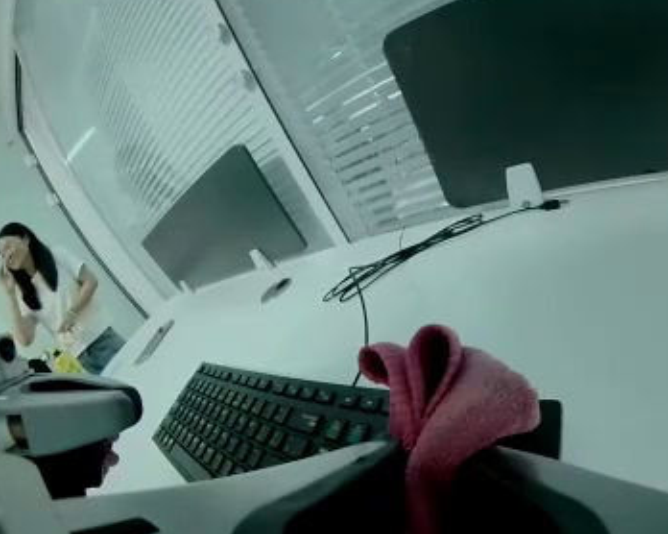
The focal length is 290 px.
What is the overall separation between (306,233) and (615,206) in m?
0.540

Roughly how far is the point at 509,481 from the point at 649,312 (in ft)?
0.551

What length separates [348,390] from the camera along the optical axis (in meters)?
0.203

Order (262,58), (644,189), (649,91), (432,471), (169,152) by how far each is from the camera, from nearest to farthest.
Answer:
(432,471), (649,91), (644,189), (262,58), (169,152)

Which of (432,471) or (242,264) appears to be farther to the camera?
(242,264)

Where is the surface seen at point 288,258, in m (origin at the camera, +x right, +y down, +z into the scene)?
(-0.101, -0.020, 0.673)

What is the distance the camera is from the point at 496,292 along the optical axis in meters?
0.220

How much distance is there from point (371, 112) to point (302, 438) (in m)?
0.413

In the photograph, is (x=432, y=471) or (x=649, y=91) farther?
(x=649, y=91)

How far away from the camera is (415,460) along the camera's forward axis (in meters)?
0.079

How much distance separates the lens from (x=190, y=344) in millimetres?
600

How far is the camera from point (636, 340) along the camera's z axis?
10.7 cm

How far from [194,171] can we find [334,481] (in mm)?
811

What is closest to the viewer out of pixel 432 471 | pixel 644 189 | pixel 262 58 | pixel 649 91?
pixel 432 471

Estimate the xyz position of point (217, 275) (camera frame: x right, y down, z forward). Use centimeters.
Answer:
(-34.5, 2.2, 88.3)

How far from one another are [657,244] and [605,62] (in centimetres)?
19.7

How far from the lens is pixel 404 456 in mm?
87

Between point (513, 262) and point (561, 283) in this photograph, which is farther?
point (513, 262)

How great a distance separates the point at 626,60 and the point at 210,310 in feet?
2.837

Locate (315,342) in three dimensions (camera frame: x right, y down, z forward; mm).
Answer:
(-22, 85, 328)

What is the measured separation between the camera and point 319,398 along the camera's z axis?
0.687ft

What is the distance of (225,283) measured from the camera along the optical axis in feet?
2.834

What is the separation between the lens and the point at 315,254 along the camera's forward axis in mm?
614
